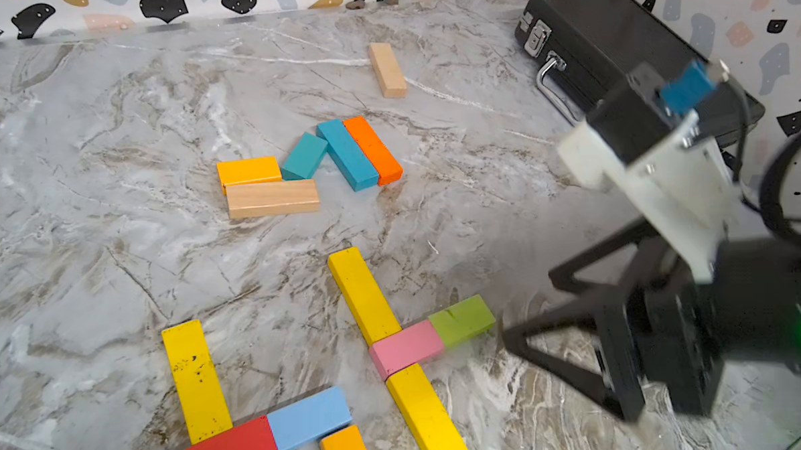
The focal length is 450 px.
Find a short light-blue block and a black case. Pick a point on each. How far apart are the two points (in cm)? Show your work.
Short light-blue block: at (319, 413), depth ≈ 34.2 cm
Black case: at (596, 28), depth ≈ 63.0 cm
Gap across the image ≈ 55.5 cm
Depth gap = 63.0 - 34.2 = 28.8 cm
Straight-line distance = √(gap across the image² + depth gap²) = √(55.5² + 28.8²) = 62.5 cm
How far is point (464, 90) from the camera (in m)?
0.614
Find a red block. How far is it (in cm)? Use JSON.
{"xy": [239, 449], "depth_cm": 32.0}
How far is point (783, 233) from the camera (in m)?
0.203
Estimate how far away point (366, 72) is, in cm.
59.7
